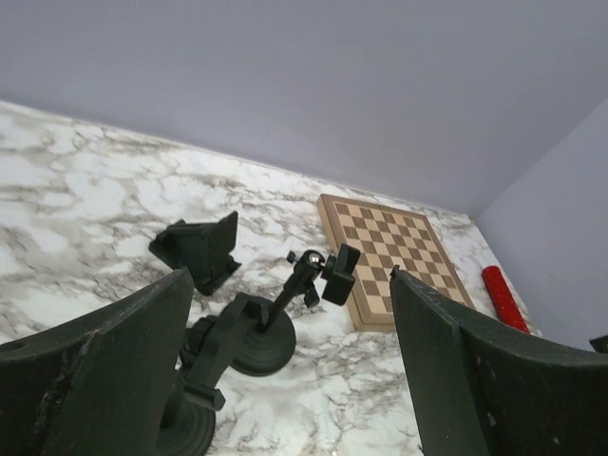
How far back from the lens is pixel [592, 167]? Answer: It's 0.818 meters away.
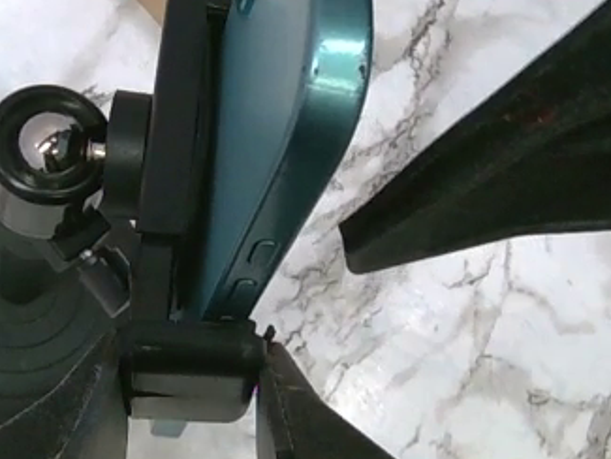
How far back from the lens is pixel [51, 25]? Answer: It's 0.340 meters away.
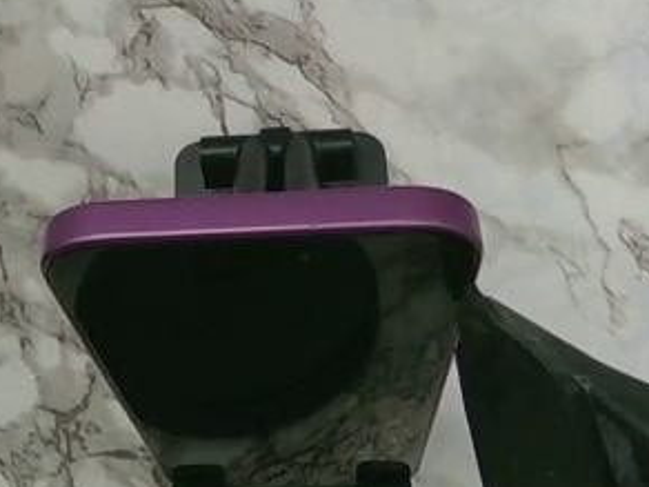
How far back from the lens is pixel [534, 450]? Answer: It's 0.112 meters away.
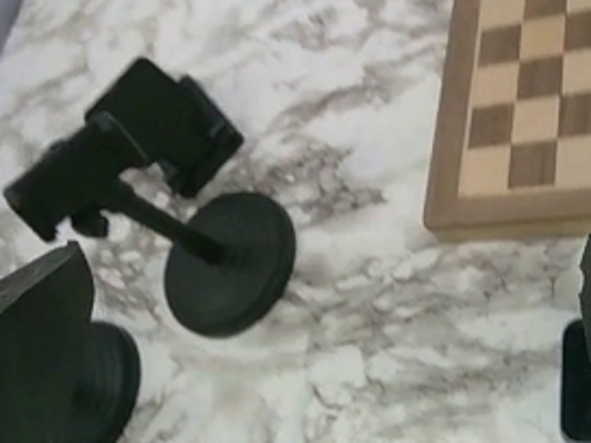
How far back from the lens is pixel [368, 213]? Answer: It's 0.594 meters away.
